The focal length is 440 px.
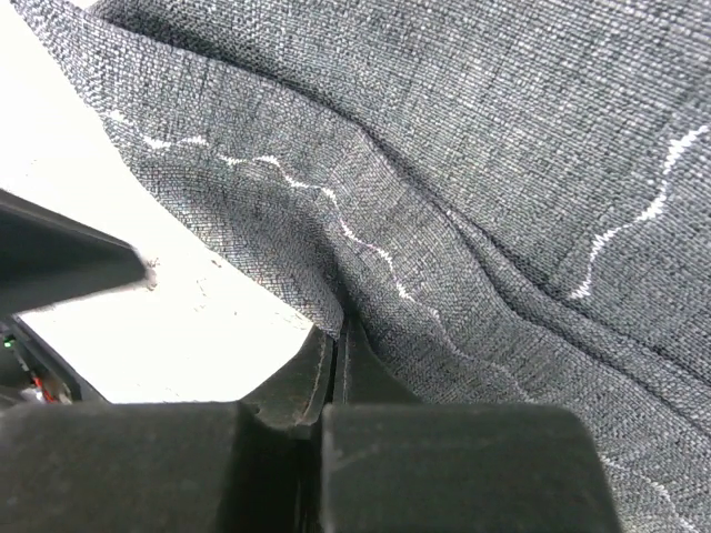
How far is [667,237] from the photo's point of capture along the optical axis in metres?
0.082

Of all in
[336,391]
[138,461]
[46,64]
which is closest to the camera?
[138,461]

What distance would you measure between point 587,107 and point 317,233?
7.3 centimetres

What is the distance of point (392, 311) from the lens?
0.123 metres

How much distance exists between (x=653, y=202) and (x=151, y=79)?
112 millimetres

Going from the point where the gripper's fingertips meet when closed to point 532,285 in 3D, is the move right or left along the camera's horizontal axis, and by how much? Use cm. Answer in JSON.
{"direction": "right", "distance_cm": 4.6}

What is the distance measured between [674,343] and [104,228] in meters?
0.256

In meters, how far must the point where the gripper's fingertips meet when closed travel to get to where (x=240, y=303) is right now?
0.061

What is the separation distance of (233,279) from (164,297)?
0.221ft

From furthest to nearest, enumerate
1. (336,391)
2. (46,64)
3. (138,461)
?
(46,64) → (336,391) → (138,461)

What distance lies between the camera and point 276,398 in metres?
0.081

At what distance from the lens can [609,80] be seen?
3.08 inches

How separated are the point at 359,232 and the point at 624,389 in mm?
73

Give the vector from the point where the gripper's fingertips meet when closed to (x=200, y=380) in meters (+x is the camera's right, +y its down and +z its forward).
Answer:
(-0.084, 0.044, 0.098)

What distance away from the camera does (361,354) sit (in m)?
0.106

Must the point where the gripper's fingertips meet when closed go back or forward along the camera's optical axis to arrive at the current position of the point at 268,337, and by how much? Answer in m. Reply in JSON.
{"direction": "forward", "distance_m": 0.039}

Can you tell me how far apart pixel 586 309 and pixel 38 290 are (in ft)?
0.512

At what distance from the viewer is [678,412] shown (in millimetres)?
93

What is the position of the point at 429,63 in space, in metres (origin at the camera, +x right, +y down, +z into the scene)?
(0.015, -0.044, 0.094)

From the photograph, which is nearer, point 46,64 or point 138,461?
point 138,461

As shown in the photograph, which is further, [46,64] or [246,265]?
[46,64]

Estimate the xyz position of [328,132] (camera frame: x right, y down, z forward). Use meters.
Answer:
(-0.008, -0.034, 0.108)

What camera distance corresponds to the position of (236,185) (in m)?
0.120

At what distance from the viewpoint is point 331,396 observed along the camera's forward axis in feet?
0.274

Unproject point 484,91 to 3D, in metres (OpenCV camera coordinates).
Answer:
(0.026, -0.037, 0.090)

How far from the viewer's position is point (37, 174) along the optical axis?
26.2 cm

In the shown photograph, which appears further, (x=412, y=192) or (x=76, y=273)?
(x=76, y=273)
